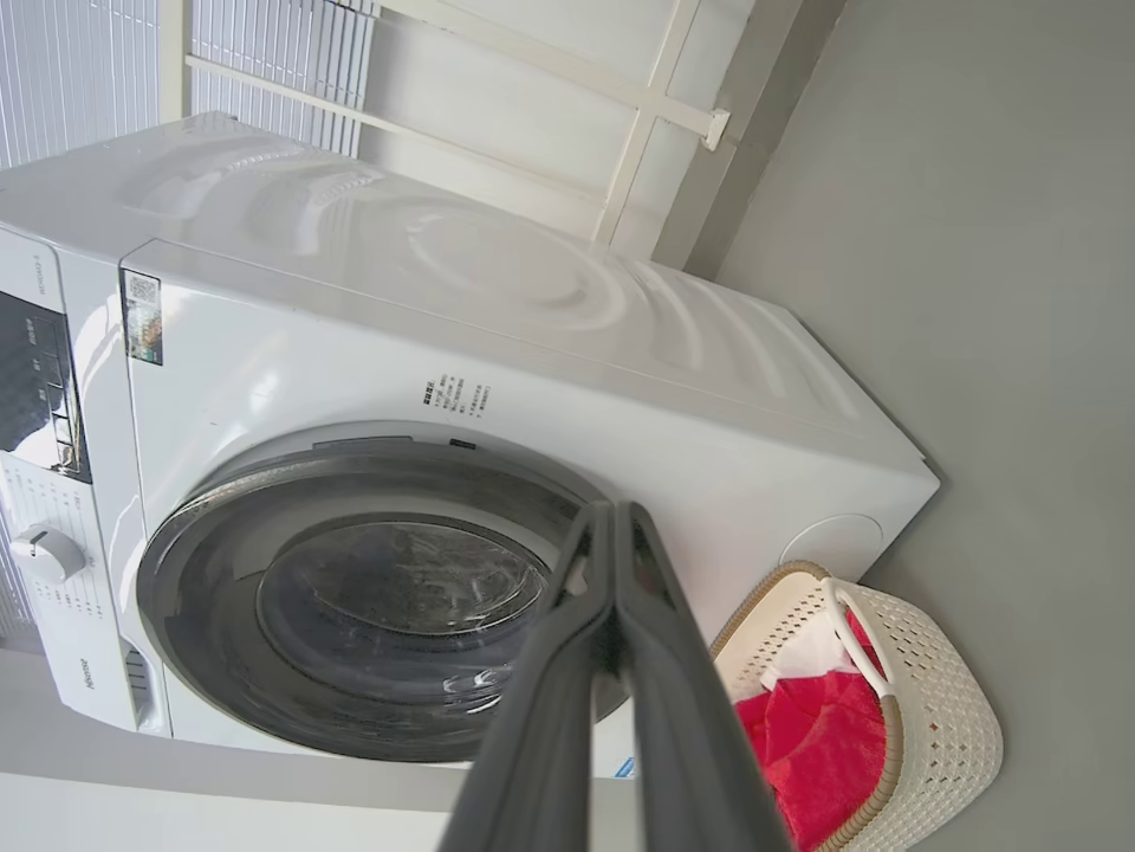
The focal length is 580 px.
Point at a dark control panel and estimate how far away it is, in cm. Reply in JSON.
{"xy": [23, 378], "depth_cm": 42.2}
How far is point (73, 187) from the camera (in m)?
0.431
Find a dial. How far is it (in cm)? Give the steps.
Pixel: (45, 552)
Endpoints: (29, 527), (66, 579)
Apparent span = √((66 − 29)² + (579 − 527)²) = 64 px
True span ≈ 5.5 cm
Distance = focal length × true span ÷ apparent span = 580 × 5.5 ÷ 64 = 49.8 cm
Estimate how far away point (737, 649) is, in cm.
60.2
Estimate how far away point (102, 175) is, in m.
0.459
